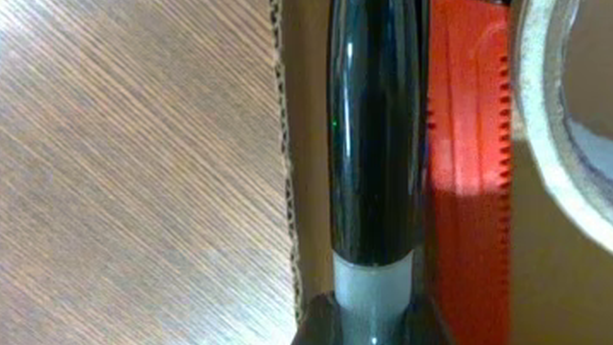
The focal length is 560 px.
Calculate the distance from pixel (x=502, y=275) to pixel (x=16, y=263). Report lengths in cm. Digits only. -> 19.0
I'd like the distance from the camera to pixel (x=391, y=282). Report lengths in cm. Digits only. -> 8.3
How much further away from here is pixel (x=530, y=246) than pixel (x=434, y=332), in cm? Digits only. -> 10.7
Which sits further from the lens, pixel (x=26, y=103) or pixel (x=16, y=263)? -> pixel (x=16, y=263)
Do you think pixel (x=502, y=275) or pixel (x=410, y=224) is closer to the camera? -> pixel (x=410, y=224)
